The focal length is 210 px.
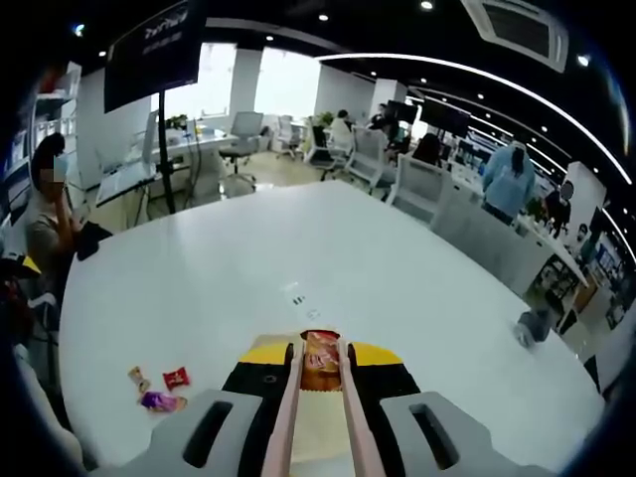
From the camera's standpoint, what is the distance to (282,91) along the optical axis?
4.058 meters

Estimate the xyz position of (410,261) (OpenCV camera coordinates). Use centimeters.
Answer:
(25.2, 4.6, 55.2)

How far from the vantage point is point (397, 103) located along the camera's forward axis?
2906 mm

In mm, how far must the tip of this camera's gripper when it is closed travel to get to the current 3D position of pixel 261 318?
258

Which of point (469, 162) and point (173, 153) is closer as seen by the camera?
point (173, 153)

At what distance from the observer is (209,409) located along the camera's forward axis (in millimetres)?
44

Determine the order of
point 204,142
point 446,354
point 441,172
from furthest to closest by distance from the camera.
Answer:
point 204,142 → point 441,172 → point 446,354

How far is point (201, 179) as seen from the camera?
2.180 m

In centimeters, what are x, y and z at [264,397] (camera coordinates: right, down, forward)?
(-1.9, 5.1, 5.5)

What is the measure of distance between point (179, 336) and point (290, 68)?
225.12 inches

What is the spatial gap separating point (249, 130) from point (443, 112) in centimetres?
250.8

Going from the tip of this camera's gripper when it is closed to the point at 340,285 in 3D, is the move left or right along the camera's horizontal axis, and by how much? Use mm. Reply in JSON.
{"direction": "right", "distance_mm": 30}

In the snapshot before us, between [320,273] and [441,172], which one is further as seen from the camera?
[441,172]

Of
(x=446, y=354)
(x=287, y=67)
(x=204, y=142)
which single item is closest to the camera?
(x=446, y=354)

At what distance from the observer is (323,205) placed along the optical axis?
29.29 inches

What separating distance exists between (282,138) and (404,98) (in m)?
4.172

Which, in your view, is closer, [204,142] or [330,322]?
[330,322]

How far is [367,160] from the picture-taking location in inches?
77.97

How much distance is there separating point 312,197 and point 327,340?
2.307 feet

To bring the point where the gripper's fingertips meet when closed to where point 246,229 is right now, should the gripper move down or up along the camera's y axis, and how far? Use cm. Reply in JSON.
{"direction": "up", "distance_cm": 10.1}

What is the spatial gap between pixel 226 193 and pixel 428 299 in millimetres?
2480

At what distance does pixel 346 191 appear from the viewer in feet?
2.946

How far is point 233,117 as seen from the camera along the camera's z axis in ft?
12.427

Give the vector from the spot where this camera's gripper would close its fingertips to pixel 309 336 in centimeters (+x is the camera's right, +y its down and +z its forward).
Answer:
(-1.9, 0.5, 0.2)

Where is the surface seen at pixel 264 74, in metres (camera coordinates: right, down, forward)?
(-1.303, -3.972, 3.531)

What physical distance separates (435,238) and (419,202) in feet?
3.179

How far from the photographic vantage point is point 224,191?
2370 millimetres
